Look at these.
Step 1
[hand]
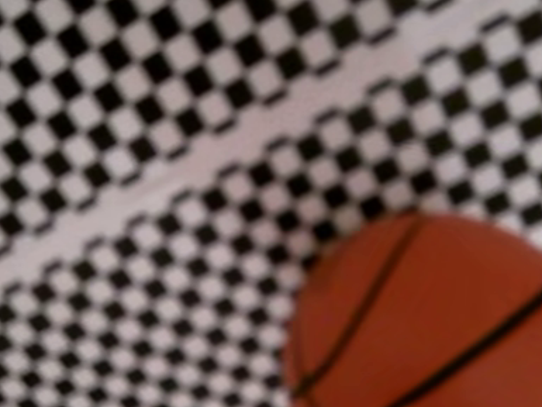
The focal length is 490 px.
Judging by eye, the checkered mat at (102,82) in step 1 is 11.1 cm from the camera.
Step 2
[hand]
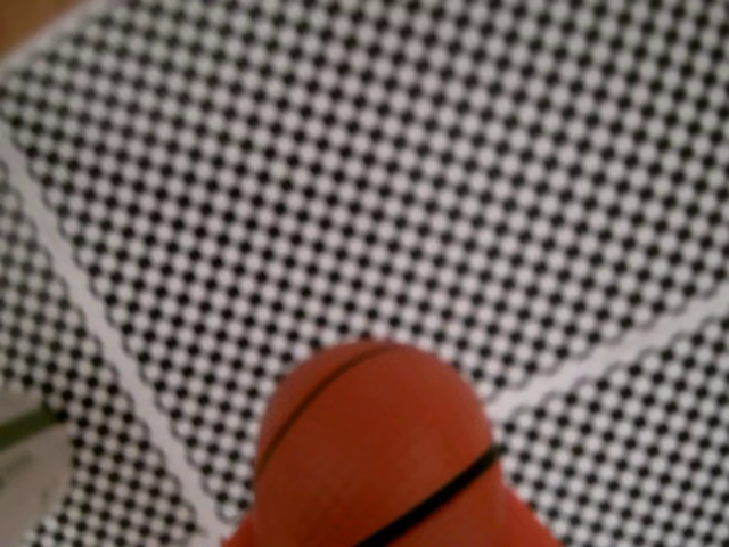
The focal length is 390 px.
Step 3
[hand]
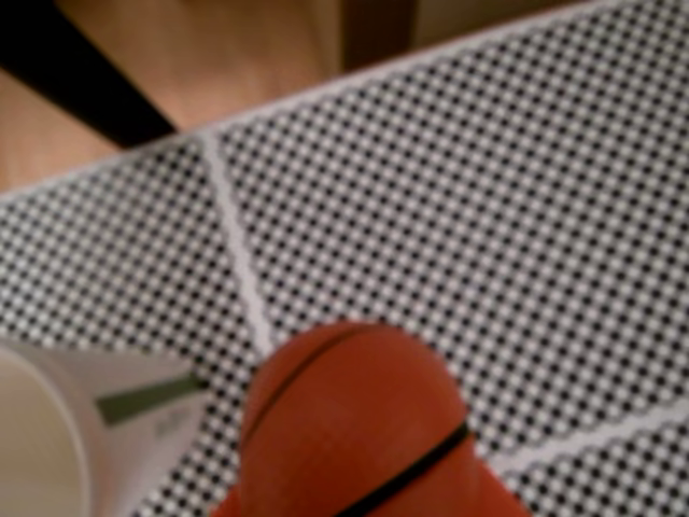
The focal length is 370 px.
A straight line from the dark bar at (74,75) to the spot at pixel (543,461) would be 27.1 cm long.
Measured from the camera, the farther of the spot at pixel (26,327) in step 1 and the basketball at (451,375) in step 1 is the spot at pixel (26,327) in step 1.
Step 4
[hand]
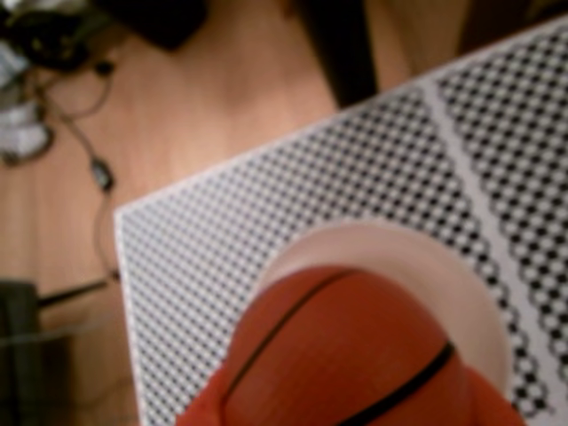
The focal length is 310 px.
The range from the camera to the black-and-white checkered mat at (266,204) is 22.9 cm.
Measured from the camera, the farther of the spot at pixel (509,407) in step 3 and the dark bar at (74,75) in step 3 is the spot at pixel (509,407) in step 3.
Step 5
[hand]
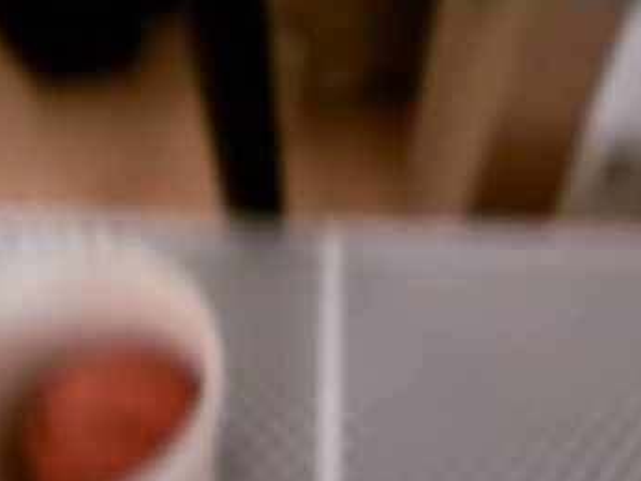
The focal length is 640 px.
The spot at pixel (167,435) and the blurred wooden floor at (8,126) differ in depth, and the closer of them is the spot at pixel (167,435).
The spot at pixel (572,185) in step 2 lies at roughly 14.5 cm from the camera.
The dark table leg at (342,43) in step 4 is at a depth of 16.6 cm.
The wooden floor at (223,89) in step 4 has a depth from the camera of 89.3 cm.
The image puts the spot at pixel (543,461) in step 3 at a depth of 17.6 cm.
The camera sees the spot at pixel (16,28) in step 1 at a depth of 10.8 cm.
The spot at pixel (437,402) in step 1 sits 7.0 cm from the camera.
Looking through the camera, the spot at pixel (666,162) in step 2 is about 14.3 cm away.
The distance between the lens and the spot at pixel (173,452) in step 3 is 15.5 cm.
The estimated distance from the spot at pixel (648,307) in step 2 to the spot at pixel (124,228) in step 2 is 20.2 cm.
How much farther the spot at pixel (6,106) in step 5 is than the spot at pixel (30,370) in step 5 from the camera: 88.0 cm.
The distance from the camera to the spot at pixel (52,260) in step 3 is 20.3 cm.
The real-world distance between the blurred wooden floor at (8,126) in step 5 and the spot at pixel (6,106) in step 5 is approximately 4.9 cm.
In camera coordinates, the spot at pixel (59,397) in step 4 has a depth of 101.4 cm.
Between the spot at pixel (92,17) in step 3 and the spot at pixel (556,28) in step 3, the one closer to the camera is the spot at pixel (556,28) in step 3.
